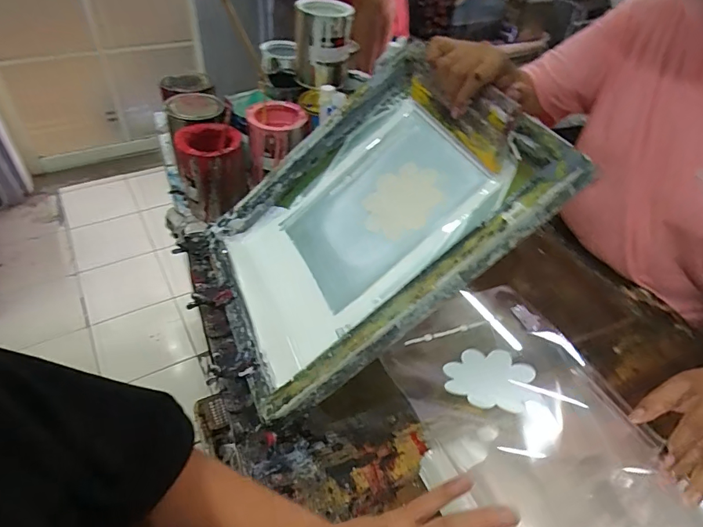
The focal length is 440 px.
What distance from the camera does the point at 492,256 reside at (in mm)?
476

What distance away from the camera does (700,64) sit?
69.6 cm

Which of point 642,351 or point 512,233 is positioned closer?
point 512,233

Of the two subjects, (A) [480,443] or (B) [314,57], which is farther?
(B) [314,57]

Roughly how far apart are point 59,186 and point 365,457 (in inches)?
99.70

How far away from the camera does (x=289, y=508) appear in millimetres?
356

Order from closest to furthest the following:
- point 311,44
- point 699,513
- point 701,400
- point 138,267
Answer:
1. point 701,400
2. point 699,513
3. point 311,44
4. point 138,267

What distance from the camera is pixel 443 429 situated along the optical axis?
0.56 metres

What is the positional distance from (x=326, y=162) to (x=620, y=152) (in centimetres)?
51.4

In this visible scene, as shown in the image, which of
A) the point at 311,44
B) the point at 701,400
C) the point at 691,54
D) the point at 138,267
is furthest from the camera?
the point at 138,267

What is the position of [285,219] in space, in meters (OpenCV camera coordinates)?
(-0.106, -0.070, 0.700)

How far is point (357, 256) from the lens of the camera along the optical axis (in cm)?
59.1

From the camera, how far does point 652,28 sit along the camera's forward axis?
73.3cm

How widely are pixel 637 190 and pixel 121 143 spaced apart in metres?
2.55

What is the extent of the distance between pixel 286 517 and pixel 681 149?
77.7 centimetres

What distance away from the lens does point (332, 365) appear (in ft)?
1.61

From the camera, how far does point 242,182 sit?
2.658ft

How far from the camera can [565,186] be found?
0.45 meters

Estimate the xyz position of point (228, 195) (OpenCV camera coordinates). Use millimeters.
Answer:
(-233, -130, 835)

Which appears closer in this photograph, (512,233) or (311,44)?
(512,233)

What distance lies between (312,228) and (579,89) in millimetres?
562

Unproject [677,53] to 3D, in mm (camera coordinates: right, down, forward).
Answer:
(533, -342, 717)

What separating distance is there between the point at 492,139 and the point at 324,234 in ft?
0.86
